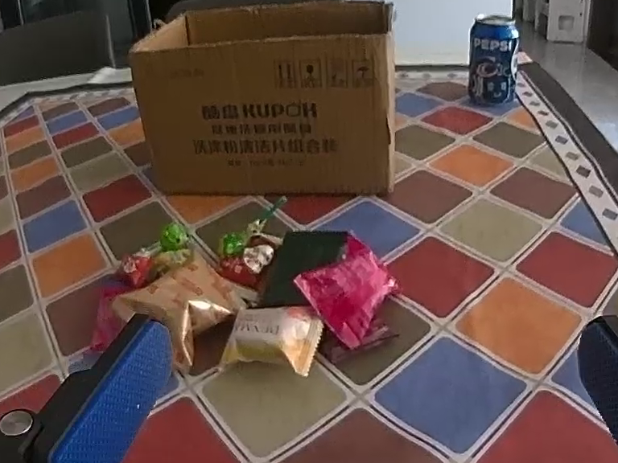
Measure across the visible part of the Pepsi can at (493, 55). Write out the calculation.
Physical span: about 11.4 cm
Edges: (492, 105), (495, 15)
Span in pixels = sqrt((495 - 492)^2 + (105 - 15)^2) = 90 px
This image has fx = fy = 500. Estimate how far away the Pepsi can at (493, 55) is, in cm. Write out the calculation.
Depth = focal length * physical span / span in pixels = 500 * 11.4 / 90 = 63.3 cm
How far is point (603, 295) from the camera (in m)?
0.324
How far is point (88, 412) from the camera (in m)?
0.068
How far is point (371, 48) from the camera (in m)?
0.377
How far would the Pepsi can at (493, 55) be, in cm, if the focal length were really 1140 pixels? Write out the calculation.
Depth = focal length * physical span / span in pixels = 1140 * 11.4 / 90 = 144.4 cm
